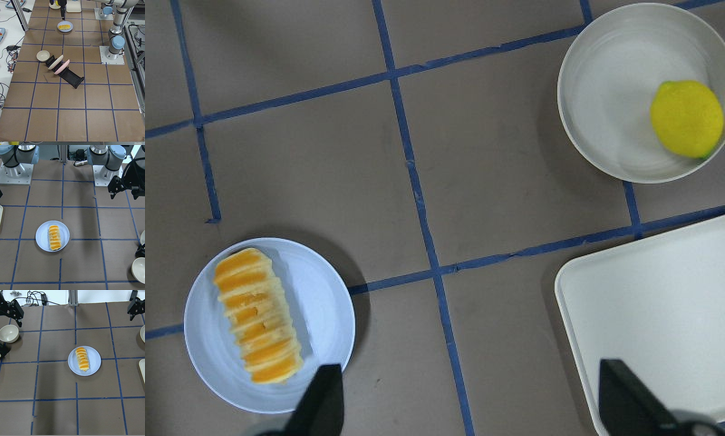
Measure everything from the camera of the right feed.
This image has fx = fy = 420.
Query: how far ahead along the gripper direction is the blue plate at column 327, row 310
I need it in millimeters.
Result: 331
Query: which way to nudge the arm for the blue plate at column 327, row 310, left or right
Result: left
